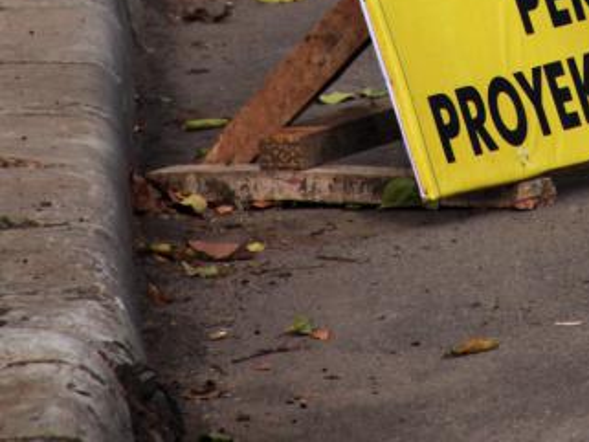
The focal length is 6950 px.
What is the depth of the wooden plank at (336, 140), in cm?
1097.7
